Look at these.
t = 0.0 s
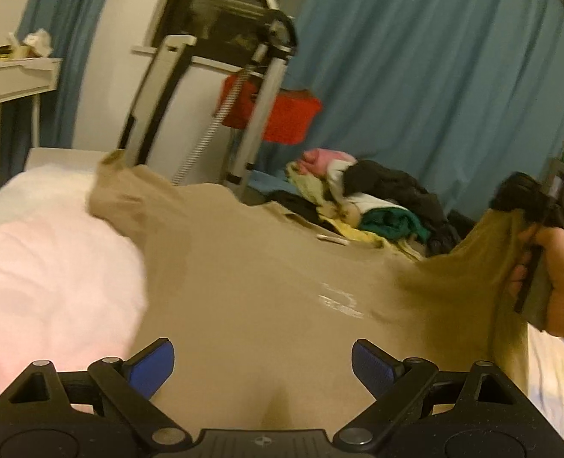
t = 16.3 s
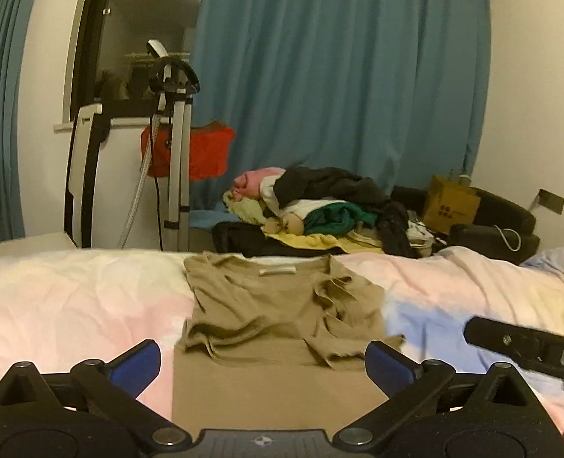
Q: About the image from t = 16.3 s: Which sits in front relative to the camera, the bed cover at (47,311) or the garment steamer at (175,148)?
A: It looks like the bed cover is nearer.
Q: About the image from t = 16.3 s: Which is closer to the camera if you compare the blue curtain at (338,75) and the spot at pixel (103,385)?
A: Going with the spot at pixel (103,385).
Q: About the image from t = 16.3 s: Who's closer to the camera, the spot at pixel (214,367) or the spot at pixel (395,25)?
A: The spot at pixel (214,367) is closer to the camera.
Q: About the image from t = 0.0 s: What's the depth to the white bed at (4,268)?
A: I'd say 20.4 cm.
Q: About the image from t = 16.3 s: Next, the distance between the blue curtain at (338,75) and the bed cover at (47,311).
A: Roughly 151.9 cm.
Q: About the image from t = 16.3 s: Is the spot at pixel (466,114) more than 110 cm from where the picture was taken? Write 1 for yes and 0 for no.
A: 1
